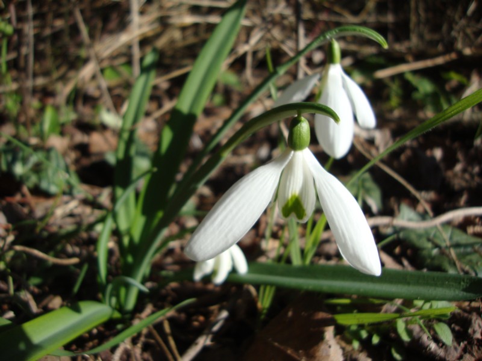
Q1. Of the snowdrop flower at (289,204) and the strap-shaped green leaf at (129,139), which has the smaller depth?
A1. Pretty sure it's the snowdrop flower.

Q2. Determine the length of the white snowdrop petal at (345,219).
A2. Approximately 2.3 cm.

